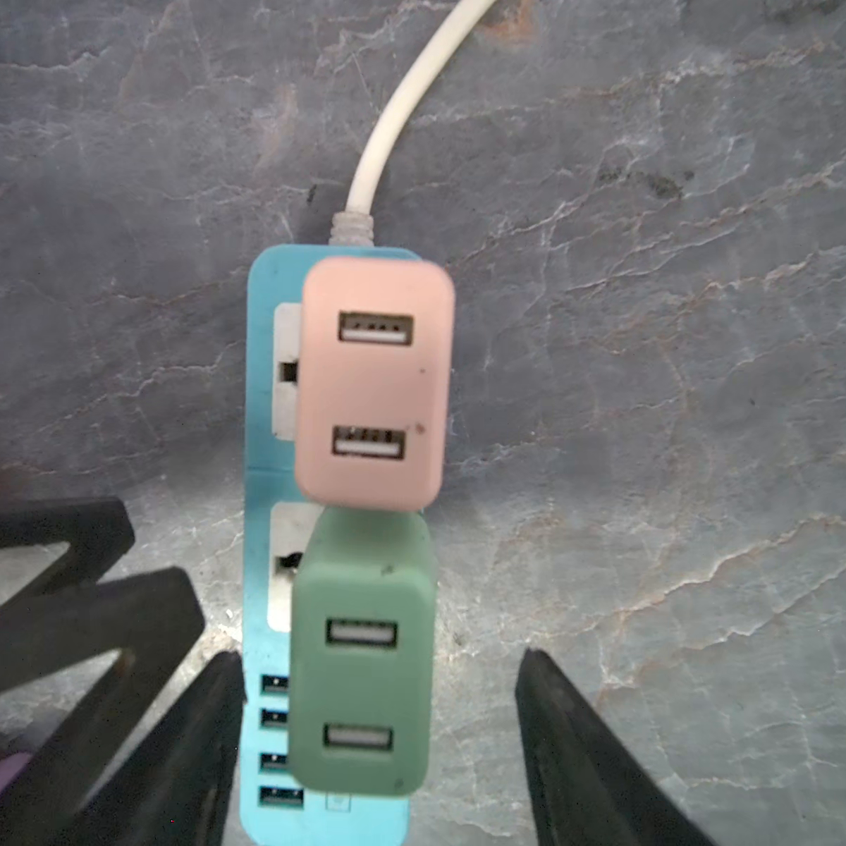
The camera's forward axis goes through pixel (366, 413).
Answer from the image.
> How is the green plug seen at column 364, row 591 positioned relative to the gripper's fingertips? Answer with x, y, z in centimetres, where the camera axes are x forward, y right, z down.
(-1.3, -0.1, -2.1)
